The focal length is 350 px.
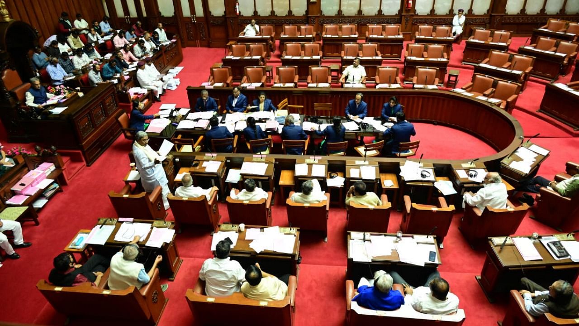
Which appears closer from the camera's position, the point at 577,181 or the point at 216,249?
the point at 216,249

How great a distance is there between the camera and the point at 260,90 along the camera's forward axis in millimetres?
9156

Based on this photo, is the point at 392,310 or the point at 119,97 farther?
the point at 119,97

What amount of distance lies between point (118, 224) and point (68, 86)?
260 inches

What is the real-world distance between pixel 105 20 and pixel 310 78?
1001 centimetres

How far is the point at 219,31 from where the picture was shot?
1539 centimetres

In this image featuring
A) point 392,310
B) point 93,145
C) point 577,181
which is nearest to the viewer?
point 392,310

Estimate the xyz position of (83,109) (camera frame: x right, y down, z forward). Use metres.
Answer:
(-4.59, -1.19, 7.89)

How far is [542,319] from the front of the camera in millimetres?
3615

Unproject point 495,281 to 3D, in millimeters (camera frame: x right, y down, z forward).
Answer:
(2644, 1514, 4535)

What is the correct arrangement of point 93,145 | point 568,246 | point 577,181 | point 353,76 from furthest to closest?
point 353,76 → point 93,145 → point 577,181 → point 568,246

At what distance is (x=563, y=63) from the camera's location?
408 inches

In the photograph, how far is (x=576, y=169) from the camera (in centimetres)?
584

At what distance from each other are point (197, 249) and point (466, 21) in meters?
14.1

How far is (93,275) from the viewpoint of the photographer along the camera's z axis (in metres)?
4.64

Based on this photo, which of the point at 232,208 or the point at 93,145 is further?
the point at 93,145

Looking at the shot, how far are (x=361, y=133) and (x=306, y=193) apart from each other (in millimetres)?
2791

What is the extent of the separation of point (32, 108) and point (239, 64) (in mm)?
5878

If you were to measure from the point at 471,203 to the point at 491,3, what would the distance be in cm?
1233

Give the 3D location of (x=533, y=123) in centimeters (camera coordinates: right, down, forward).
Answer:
(613, -98, 890)

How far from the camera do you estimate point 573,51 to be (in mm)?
10422

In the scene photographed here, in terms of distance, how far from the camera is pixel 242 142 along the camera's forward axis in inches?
335

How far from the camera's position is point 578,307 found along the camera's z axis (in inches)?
139
